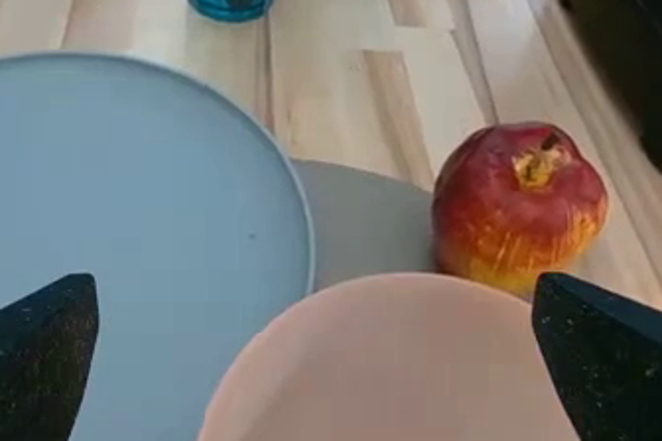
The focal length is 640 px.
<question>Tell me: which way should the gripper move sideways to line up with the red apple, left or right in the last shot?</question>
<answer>Right</answer>
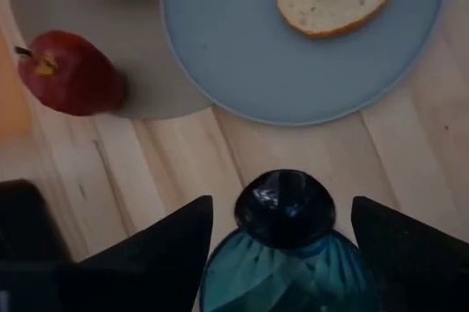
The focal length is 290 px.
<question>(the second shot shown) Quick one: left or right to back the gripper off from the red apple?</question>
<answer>Right</answer>
